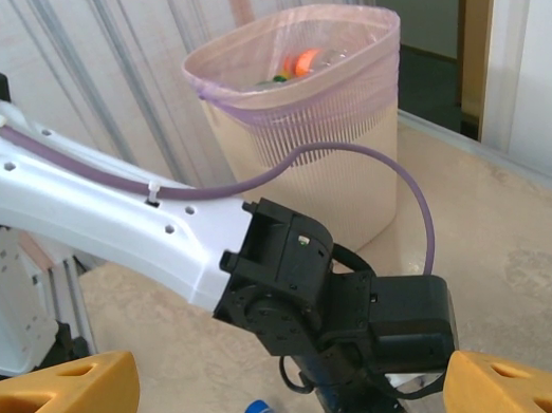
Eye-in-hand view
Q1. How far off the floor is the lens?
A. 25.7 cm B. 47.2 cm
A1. B.

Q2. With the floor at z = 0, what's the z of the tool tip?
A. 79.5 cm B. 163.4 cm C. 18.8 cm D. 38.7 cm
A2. D.

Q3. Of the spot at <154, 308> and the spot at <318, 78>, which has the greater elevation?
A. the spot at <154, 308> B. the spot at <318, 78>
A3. B.

